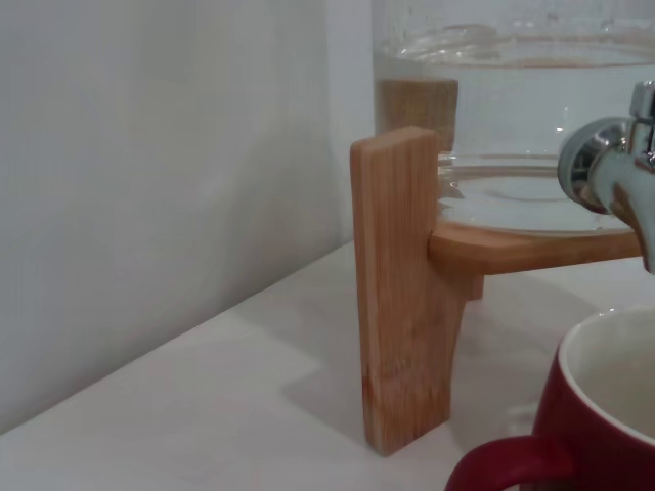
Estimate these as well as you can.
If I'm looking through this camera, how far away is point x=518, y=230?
24.1cm
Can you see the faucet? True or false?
True
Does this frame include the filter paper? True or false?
False
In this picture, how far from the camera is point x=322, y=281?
42.7cm
